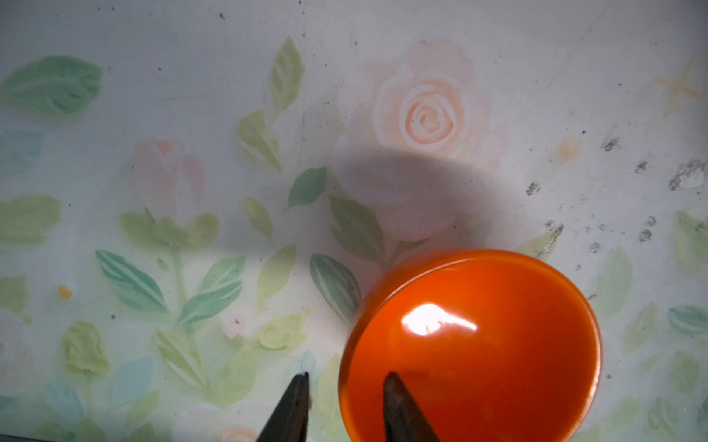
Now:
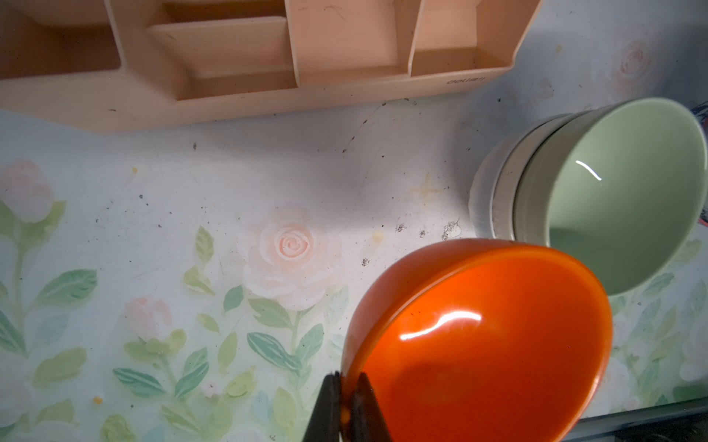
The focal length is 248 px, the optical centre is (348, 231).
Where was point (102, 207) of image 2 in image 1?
out of view
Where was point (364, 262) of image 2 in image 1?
[531, 188]
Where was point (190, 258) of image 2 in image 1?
[258, 94]
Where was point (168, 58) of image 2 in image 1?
out of view
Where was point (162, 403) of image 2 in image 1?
[158, 326]
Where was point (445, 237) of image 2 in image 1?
[675, 184]
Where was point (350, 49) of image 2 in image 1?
out of view
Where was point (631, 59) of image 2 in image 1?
out of view
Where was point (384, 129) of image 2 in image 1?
out of view
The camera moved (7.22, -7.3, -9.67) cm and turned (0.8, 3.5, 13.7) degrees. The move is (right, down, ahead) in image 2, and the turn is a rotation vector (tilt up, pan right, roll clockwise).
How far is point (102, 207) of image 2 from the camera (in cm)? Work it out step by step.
In image 1: out of view, so can't triangulate
Estimated depth ≈ 20.4 cm
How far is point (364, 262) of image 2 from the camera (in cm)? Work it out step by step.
In image 1: (531, 188)
Lens distortion: small
Corrected for the turn = (531, 188) rotated by (-0.8, -3.5, -13.7) degrees = (494, 155)
Shift in x = 494 - 364 = 130 px
Pixels from centre = 494 - 348 = 146 px
Depth = (focal length × move right - pixels from centre × move ahead) / shift = (248 × 7.22 - 146 × (-9.67)) / 130 = (1790.56 - (-1411.82)) / 130 = 3202.38 / 130 = 24.6 cm
